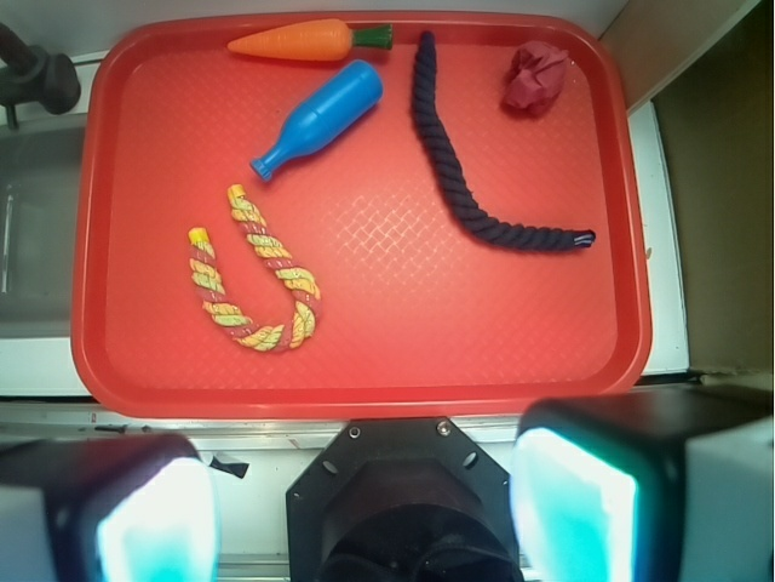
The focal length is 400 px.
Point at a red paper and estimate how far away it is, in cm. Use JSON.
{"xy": [537, 74], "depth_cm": 27.4}
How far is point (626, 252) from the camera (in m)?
0.269
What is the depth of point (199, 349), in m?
0.265
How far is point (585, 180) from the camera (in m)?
0.284
